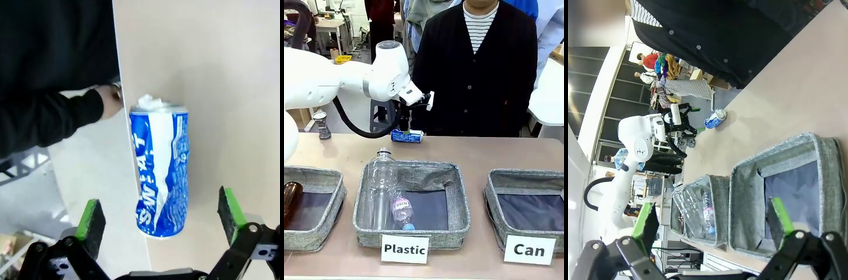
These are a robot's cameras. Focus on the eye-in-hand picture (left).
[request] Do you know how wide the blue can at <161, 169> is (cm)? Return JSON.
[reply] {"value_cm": 4.4}
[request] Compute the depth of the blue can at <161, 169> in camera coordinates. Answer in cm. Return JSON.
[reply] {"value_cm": 16.9}
